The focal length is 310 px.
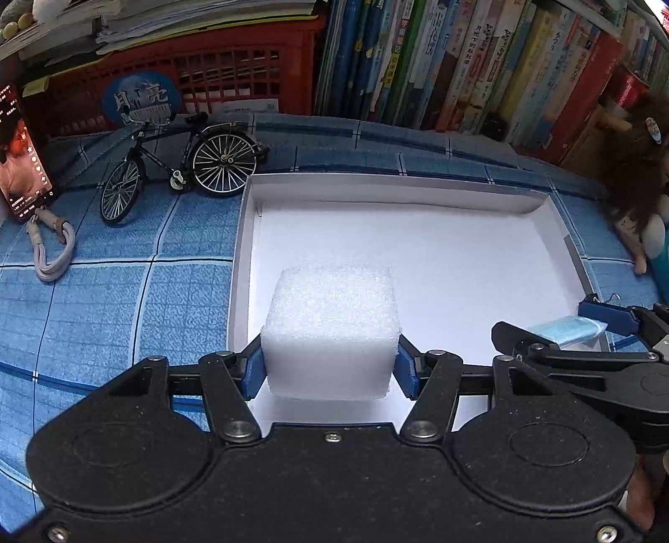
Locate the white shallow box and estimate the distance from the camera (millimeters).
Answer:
(397, 187), 259 millimeters

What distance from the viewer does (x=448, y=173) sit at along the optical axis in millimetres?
315

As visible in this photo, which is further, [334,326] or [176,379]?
[334,326]

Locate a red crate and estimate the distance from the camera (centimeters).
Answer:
(208, 71), 24.0 centimeters

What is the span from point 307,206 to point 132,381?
0.207m

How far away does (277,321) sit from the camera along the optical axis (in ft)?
0.418

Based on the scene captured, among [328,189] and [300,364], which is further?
[328,189]

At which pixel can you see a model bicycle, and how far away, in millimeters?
(180,167), 259 millimeters

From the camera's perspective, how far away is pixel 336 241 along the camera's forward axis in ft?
0.814

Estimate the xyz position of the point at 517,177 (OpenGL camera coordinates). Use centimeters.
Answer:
(22.9, 10.7, -32.8)

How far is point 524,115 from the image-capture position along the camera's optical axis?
0.343 metres

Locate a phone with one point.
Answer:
[20, 154]

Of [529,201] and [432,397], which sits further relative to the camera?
[529,201]

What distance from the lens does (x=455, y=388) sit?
78 mm

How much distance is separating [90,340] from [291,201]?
205 millimetres

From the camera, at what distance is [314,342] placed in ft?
0.397

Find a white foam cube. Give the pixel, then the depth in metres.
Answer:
[330, 326], 0.124 metres

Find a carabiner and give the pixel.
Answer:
(49, 250)

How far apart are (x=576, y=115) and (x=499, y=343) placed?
0.377 m

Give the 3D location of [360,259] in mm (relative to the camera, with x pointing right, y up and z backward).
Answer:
(22, 4, -243)

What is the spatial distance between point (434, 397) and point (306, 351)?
0.198ft

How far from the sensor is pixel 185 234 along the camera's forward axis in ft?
0.781

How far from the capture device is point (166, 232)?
0.238 m
